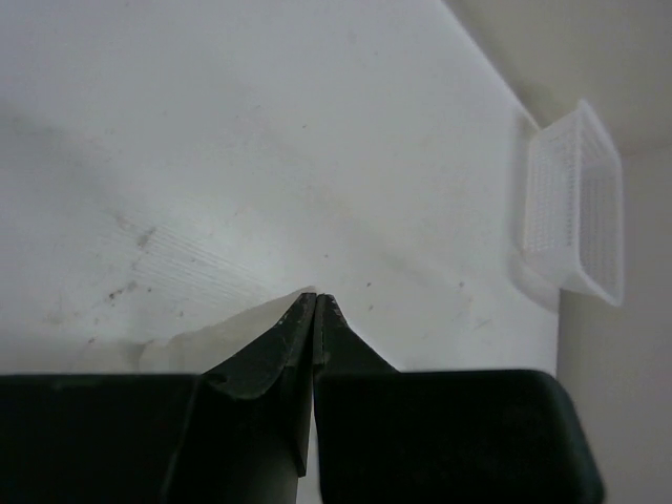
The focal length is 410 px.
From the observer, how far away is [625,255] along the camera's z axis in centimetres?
84.3

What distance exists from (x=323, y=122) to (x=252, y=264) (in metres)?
0.182

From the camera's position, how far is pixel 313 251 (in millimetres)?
425

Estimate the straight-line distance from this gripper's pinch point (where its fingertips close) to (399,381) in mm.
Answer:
117

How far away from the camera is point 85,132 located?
29.4 cm

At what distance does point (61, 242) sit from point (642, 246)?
99.1 centimetres

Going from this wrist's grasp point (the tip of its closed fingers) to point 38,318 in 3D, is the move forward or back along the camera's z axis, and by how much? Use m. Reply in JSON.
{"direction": "forward", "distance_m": 0.117}

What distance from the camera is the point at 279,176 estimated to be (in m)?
0.404

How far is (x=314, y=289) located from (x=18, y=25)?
0.309 m

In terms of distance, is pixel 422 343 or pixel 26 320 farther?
pixel 422 343

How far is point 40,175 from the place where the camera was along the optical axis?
27.4 cm

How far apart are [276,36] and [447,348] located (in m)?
0.443

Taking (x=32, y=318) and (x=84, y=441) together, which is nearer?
(x=84, y=441)

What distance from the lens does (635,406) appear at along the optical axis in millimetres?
745

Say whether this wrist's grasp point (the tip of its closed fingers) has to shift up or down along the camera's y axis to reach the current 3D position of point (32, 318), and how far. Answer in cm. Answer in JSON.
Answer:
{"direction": "down", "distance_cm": 2.3}

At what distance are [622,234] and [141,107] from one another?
910mm

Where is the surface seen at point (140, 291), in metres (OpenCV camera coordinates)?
(-0.143, 0.025, 0.310)

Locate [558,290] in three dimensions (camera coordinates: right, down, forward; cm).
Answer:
(48.1, 6.8, 85.0)

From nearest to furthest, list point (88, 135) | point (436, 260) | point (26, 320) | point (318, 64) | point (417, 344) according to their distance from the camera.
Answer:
point (26, 320)
point (88, 135)
point (318, 64)
point (417, 344)
point (436, 260)

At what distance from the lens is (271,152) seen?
400 millimetres

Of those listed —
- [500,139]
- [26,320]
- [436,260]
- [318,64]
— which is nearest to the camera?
[26,320]

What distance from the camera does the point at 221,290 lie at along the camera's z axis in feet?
1.160

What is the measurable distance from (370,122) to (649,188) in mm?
722

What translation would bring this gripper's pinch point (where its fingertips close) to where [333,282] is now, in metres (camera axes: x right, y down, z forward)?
(0.010, 0.010, 0.290)

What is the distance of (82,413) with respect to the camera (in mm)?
32

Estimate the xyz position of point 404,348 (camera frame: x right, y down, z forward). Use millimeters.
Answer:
(95, 112, 509)

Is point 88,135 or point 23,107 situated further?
point 88,135
